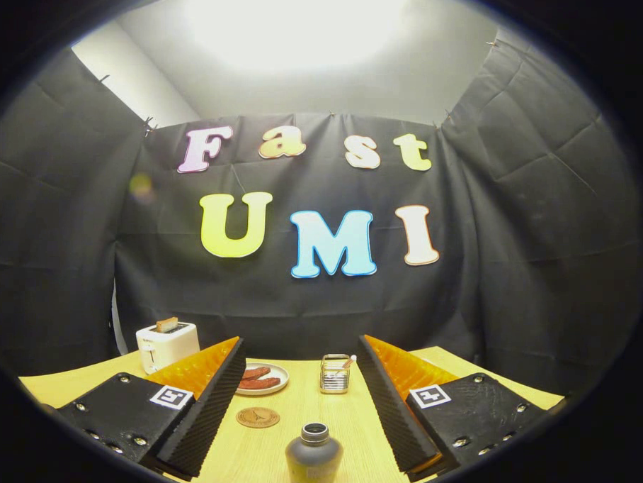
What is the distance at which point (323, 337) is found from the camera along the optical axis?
2.627 feet

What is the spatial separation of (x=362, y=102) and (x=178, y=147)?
205.0cm

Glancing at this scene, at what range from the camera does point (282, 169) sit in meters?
0.991

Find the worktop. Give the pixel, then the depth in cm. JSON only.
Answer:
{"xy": [332, 410], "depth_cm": 37.5}

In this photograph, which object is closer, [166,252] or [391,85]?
[166,252]

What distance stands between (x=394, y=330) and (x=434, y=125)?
128.5cm

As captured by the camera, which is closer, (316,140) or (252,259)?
(252,259)

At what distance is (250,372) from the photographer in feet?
1.797

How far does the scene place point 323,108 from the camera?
7.481 feet

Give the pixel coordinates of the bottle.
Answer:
[314, 464]

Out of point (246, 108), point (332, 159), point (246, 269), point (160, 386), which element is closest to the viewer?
point (160, 386)

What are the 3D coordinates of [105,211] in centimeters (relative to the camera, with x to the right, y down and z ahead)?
(-107.6, -19.4, 77.7)

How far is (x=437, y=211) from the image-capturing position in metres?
0.927

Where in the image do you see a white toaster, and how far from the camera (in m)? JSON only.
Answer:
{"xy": [167, 345], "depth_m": 0.449}

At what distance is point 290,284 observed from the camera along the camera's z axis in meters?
0.855

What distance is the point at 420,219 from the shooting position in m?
0.910

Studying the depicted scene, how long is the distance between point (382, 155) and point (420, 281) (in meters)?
0.677

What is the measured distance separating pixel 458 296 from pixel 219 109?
10.797ft

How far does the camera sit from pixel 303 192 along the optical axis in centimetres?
95.7

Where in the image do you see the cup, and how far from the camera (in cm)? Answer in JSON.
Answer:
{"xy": [335, 374], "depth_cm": 48.3}

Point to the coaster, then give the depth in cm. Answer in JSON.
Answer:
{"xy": [258, 417], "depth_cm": 32.7}

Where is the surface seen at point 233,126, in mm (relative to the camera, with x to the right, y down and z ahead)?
(-472, -739, 1073)

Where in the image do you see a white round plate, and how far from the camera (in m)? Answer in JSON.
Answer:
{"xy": [277, 389], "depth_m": 0.457}
